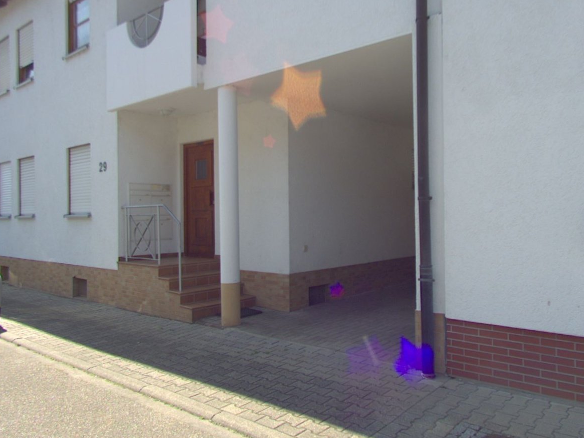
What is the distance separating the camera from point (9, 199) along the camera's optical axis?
11.6 metres

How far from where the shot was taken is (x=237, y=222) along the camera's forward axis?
6.57 m

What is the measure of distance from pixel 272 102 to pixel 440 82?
355cm

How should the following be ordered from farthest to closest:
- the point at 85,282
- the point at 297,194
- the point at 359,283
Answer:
1. the point at 85,282
2. the point at 359,283
3. the point at 297,194

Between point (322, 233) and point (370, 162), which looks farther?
point (370, 162)

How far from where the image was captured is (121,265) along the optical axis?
26.6 ft

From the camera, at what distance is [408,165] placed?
32.8 ft

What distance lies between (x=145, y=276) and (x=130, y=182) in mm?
1713

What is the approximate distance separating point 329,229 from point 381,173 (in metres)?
1.88

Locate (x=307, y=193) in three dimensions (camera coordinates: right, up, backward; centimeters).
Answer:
(24, 38, -763)

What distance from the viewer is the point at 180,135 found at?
9.05 metres

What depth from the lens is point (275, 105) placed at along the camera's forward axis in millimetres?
7516

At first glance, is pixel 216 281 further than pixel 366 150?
No

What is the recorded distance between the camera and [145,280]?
7673 mm

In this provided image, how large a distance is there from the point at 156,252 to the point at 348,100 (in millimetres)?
4173

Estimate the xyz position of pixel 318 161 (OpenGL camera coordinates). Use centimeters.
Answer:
(43, 88, -785)

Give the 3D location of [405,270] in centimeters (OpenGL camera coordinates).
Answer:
(227, -99, -993)

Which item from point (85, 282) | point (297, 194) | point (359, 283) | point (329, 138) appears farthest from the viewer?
point (85, 282)

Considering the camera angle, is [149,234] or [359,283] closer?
[149,234]

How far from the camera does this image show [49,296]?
991 cm

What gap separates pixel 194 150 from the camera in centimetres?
902

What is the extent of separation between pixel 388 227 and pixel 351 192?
4.41ft

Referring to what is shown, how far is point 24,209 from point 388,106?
8.25m
